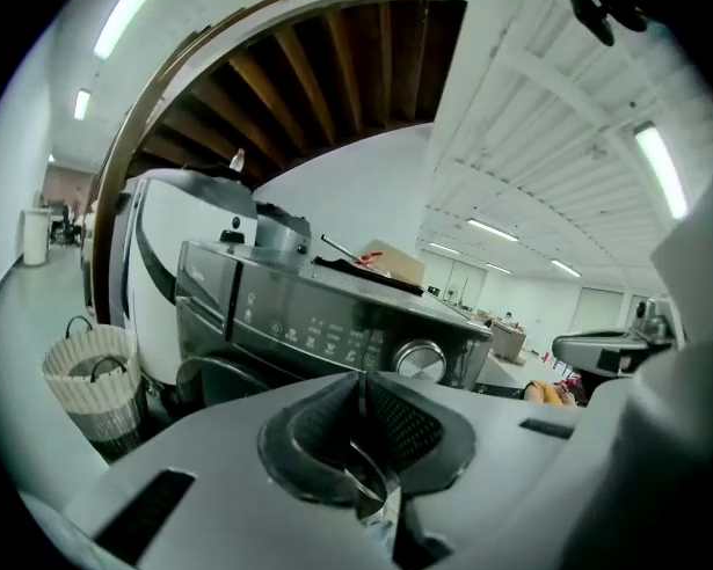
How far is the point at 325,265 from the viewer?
0.553 m

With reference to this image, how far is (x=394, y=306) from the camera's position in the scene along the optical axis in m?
0.211

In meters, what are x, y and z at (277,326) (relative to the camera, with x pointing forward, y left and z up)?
(0.228, 0.109, -0.057)

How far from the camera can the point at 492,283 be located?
5.300 meters

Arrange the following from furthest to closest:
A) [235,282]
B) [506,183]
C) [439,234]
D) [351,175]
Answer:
[439,234] → [506,183] → [351,175] → [235,282]

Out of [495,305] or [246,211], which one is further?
[495,305]

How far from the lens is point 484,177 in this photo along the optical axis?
1.930 meters

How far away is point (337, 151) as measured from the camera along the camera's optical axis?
1506 mm

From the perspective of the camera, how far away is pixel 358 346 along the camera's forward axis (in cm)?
21.4

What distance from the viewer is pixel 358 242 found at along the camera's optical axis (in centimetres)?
166.5

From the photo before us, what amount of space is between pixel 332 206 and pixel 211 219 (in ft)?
4.119

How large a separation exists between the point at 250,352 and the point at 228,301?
0.086 m

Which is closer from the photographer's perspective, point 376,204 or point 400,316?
point 400,316

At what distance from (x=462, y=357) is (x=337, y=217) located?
165.1 cm

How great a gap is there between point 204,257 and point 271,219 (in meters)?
1.008

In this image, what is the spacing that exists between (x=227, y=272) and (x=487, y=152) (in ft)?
8.392

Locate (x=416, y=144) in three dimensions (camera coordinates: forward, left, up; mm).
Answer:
(1418, -593, 1409)

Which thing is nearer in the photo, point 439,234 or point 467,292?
point 439,234

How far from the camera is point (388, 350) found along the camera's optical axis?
21.1 centimetres

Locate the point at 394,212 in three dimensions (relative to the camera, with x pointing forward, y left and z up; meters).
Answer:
(1.568, -0.360, 0.688)

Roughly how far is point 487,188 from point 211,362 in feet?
11.056

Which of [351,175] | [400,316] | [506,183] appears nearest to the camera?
[400,316]

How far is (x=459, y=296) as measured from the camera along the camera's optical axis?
225.84 inches
